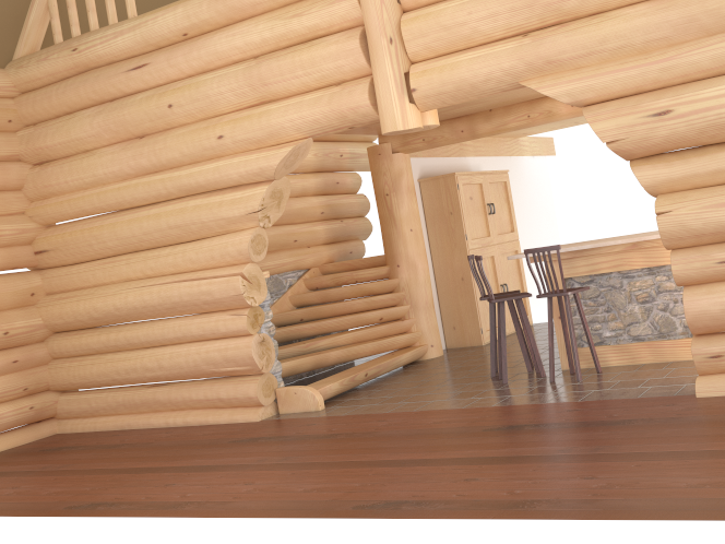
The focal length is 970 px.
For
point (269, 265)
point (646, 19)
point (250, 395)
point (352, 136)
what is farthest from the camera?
point (352, 136)

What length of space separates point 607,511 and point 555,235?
12.9 metres

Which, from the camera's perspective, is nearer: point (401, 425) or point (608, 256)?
point (401, 425)

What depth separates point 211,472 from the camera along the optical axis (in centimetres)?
793

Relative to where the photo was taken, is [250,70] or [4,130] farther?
[4,130]

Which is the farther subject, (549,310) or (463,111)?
(463,111)

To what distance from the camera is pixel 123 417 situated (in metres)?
11.1

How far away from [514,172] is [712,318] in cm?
918

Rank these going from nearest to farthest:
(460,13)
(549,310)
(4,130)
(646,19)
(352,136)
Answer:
(646,19) < (460,13) < (549,310) < (4,130) < (352,136)

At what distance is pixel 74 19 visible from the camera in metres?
11.2

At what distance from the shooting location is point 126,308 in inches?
426

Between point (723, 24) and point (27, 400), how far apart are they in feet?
28.0

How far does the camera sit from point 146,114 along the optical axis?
1049 centimetres

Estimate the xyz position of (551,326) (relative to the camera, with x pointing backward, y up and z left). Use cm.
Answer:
(-945, -53, -186)

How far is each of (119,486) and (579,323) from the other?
4804 millimetres

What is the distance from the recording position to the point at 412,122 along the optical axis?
28.9ft

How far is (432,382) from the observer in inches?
420

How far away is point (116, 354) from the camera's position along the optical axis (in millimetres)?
11209

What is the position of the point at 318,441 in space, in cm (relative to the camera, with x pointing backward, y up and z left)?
(-844, -147, 38)

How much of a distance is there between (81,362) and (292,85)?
14.2 feet

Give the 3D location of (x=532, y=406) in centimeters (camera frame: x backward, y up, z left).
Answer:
(-836, -116, -147)

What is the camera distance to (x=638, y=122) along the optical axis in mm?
7631

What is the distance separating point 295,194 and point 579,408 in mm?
6263
